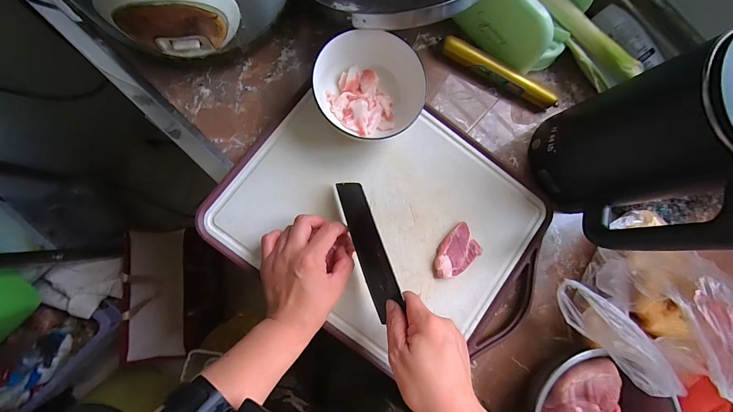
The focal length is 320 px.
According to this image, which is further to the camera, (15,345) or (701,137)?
(15,345)

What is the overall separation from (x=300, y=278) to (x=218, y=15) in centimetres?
26.4

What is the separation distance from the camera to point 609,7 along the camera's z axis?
16.75 inches

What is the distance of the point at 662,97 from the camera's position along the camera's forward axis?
290 mm

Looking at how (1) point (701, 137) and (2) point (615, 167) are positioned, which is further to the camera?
(2) point (615, 167)

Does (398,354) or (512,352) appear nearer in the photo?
(398,354)

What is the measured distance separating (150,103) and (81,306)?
63.9cm

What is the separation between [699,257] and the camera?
379 mm

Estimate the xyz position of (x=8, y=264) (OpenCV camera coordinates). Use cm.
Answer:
(-66.1, 10.8, 58.8)

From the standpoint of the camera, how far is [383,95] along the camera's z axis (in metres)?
0.393

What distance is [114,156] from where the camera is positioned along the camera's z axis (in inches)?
40.05

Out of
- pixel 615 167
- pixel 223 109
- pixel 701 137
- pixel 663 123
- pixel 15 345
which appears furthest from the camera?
pixel 15 345

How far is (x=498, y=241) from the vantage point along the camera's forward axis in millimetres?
413

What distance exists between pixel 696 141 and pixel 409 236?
0.277 m

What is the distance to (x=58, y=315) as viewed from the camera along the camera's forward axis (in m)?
0.822

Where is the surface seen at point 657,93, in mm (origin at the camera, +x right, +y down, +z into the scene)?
(268, -104, 294)

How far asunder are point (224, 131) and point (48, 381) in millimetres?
831

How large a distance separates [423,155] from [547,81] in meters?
0.226

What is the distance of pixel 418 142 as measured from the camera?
1.349 ft

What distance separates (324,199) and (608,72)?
40.5cm

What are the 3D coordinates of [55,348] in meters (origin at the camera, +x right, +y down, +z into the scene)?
(-0.764, 0.349, 0.783)

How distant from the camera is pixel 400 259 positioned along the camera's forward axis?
15.66 inches

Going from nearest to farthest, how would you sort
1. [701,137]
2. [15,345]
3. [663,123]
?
[701,137] < [663,123] < [15,345]
